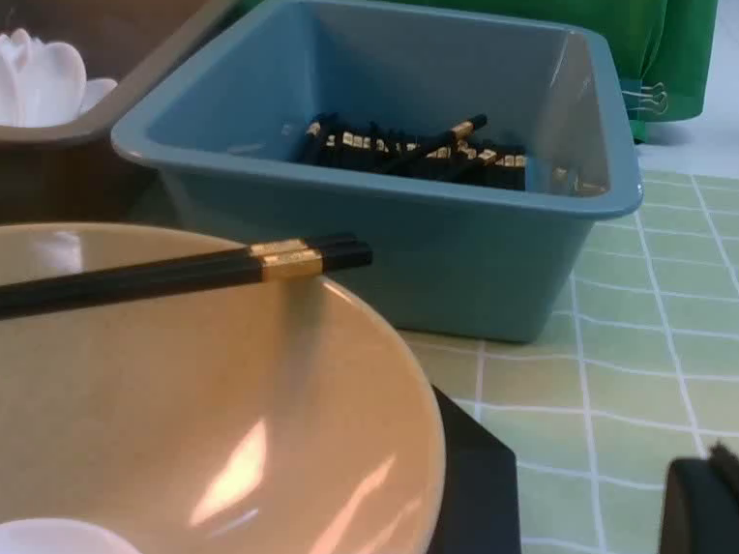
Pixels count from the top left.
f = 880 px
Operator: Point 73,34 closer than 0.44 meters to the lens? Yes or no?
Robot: no
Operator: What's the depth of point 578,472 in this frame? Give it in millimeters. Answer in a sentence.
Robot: The estimated depth of point 578,472 from the camera is 347 millimeters.
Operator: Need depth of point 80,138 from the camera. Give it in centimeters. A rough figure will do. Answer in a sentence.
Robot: The distance between the lens and point 80,138 is 39 centimeters.
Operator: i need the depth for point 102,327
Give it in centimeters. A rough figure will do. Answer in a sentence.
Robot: Looking through the camera, point 102,327 is about 31 centimeters away.
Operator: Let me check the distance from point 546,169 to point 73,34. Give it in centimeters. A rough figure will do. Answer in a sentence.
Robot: The actual distance between point 546,169 and point 73,34 is close to 34 centimeters.
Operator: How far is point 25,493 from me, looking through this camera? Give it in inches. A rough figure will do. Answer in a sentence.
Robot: Point 25,493 sits 12 inches from the camera.
